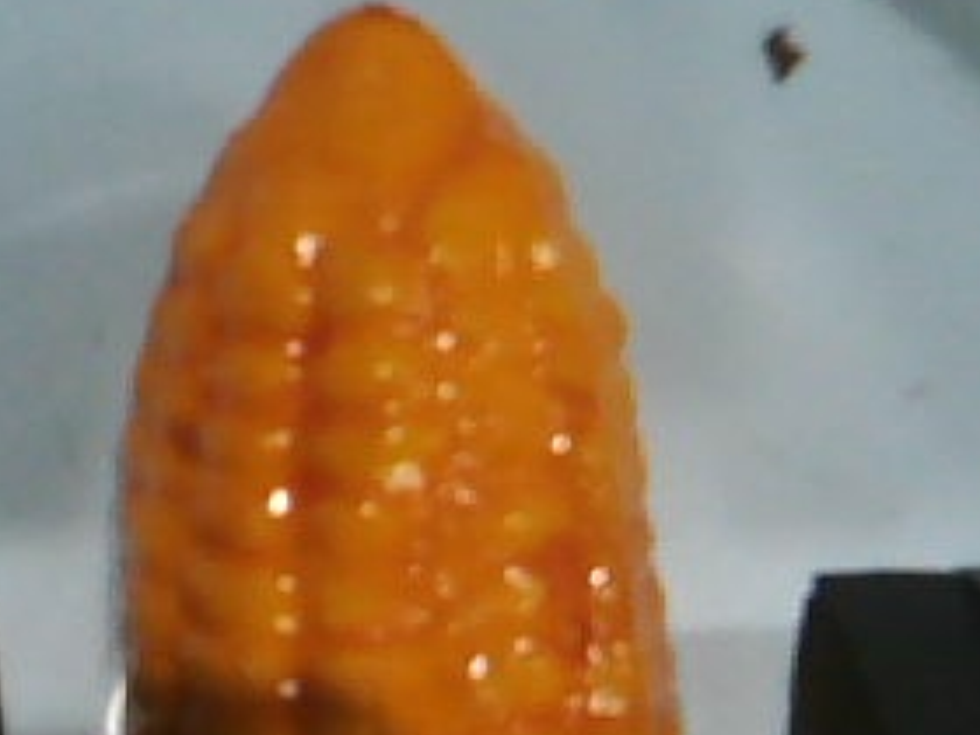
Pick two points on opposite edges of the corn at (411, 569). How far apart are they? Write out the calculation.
Real size ≈ 3.7 cm
Edges: (126, 577), (650, 563)
Apparent size = √((650 − 126)² + (577 − 563)²) = 524 px
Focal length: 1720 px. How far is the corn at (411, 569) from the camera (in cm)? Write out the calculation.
Depth = focal length × real size ÷ apparent size = 1720 × 3.7 ÷ 524 = 12.1 cm
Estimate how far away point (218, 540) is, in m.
0.115
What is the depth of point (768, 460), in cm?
14.6
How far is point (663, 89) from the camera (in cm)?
13.9
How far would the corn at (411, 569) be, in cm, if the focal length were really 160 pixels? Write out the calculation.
Depth = focal length × real size ÷ apparent size = 160 × 3.7 ÷ 524 = 1.1 cm
